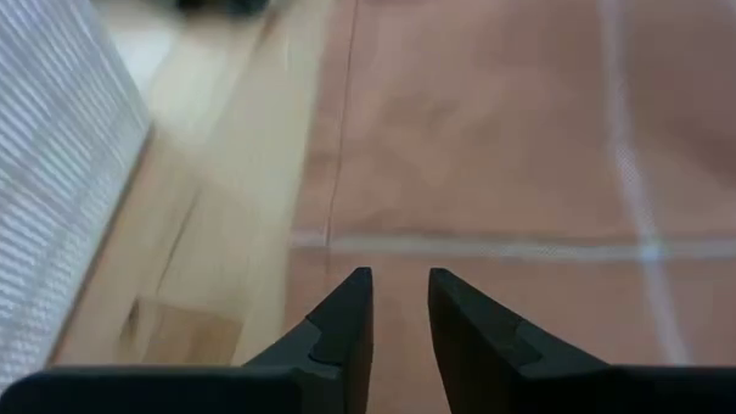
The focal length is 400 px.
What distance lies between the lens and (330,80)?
0.706ft

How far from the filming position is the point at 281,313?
0.508 feet

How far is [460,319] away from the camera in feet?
0.255

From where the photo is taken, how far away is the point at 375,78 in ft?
0.709

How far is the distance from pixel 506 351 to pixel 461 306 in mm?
18

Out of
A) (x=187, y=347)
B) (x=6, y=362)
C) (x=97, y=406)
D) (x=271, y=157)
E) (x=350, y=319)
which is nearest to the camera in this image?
(x=97, y=406)

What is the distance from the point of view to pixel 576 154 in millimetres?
192

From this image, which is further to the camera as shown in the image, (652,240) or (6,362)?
(652,240)

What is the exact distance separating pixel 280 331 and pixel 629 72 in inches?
8.96

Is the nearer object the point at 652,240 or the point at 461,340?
the point at 461,340

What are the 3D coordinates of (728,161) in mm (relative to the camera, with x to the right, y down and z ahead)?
(175, -22, 191)

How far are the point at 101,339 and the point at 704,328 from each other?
23.6 cm

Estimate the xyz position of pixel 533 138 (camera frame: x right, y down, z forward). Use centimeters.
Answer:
(8.2, -3.4, 19.7)

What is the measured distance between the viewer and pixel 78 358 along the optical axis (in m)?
0.146

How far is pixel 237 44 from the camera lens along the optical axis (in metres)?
0.229

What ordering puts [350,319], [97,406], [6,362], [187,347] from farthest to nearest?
[187,347] → [6,362] → [350,319] → [97,406]

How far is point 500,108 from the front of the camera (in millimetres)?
206

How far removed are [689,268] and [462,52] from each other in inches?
6.00

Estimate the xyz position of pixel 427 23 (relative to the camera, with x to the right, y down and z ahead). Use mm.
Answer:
(36, -109, 237)

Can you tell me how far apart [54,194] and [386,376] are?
0.130 m

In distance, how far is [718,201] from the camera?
0.593 feet

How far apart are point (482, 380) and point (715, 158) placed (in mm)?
201

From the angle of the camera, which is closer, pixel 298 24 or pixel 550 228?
pixel 550 228
